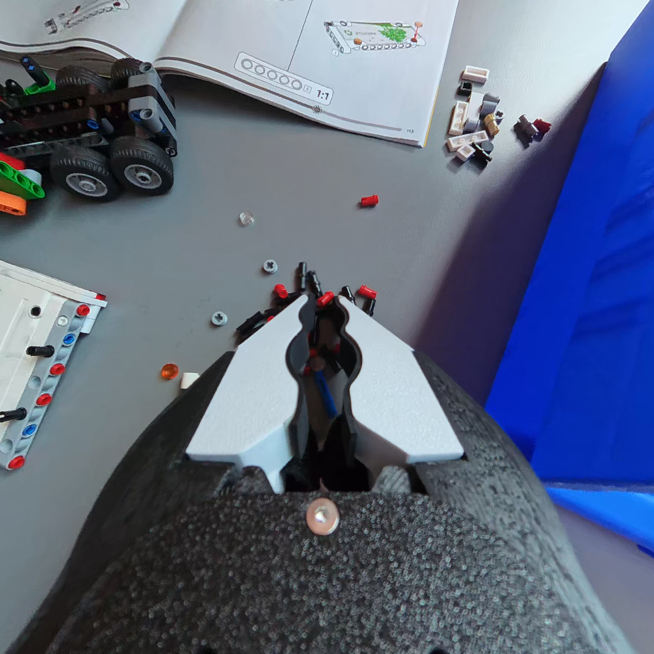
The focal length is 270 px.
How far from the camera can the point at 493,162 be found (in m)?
0.173

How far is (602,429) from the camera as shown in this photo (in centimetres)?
6.8

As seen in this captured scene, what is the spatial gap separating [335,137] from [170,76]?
12.7 cm

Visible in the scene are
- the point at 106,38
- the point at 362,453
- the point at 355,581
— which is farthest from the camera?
the point at 106,38

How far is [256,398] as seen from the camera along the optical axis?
0.077m

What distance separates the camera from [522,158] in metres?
0.173

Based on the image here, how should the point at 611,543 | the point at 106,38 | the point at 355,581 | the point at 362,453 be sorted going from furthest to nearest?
the point at 106,38
the point at 611,543
the point at 362,453
the point at 355,581

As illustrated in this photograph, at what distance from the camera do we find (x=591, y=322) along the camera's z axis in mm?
90

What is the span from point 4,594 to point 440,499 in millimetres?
207

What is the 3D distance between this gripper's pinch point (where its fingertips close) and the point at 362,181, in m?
0.082

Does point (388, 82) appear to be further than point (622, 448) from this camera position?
Yes

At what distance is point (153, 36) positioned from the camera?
18.4 centimetres

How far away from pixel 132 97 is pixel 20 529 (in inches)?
8.87

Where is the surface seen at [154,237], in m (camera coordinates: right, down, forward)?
(-0.105, -0.054, 0.166)

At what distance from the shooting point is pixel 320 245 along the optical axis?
163 mm

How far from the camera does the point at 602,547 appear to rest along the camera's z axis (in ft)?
0.414

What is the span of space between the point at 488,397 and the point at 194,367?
0.509 feet

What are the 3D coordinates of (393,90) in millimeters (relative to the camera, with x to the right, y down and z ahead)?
(45, -159, 184)

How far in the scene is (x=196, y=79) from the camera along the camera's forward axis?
19.1 centimetres

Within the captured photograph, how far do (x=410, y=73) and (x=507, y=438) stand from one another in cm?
23.4

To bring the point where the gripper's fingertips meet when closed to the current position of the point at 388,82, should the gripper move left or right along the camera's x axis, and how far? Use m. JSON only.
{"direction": "right", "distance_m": 0.042}

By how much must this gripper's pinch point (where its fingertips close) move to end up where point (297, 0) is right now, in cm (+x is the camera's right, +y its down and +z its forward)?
(-1.9, -20.6, 3.3)

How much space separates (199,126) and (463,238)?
7.31 inches

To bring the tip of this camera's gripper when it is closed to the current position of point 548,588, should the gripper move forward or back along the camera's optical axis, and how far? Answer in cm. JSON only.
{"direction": "back", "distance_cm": 11.0}

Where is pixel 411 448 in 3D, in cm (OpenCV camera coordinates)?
(2.0, 2.9, 6.5)

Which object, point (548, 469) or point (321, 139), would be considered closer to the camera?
point (548, 469)

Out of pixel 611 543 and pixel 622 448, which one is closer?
pixel 622 448
